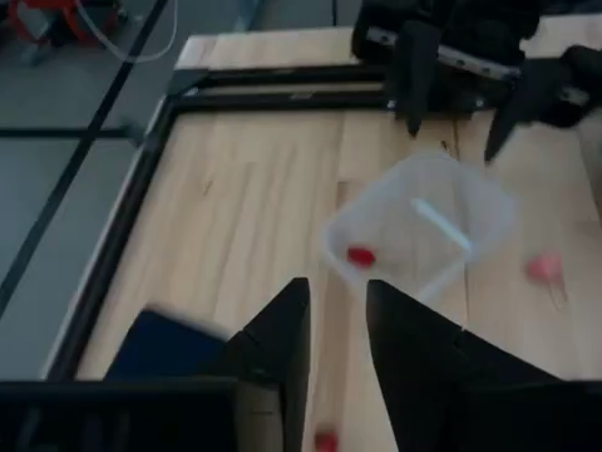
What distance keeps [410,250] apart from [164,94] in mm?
430

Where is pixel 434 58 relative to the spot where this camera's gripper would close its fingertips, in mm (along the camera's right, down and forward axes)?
(86, -141, 183)

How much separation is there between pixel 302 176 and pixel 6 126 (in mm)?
2249

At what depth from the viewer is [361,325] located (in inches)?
15.98

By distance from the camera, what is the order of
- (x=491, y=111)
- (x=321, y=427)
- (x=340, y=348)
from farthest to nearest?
(x=491, y=111), (x=340, y=348), (x=321, y=427)

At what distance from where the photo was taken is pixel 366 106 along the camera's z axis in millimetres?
560

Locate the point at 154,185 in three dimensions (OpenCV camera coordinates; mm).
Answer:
(-197, -55, 546)

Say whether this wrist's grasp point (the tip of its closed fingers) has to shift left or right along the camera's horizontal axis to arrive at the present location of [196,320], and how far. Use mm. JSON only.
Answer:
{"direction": "left", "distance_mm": 122}

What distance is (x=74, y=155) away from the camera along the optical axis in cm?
189.8

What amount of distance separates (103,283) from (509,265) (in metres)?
0.45

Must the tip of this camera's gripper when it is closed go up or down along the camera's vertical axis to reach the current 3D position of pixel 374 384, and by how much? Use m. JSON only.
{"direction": "down", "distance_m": 0.127}

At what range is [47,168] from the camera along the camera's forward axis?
187.8 centimetres

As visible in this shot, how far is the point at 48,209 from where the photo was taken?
1735 millimetres

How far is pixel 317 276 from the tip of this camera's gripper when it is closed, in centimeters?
33.4

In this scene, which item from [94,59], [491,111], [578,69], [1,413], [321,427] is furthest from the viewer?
[94,59]

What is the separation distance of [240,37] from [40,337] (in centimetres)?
129.1

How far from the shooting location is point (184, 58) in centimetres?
68.5

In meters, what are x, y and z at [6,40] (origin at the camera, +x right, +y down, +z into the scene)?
(-1.860, -1.170, 2.553)

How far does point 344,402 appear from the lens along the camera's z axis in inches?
14.59

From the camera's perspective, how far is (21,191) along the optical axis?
1.82 meters

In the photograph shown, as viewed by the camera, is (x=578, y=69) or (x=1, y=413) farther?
(x=578, y=69)

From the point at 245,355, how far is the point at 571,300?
1.403 ft

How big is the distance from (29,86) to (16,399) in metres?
2.80

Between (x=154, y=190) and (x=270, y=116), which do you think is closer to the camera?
(x=154, y=190)

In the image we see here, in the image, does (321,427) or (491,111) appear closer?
(321,427)

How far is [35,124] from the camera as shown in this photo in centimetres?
206.6

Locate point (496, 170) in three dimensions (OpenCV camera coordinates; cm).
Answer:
(23.2, -6.6, 48.2)
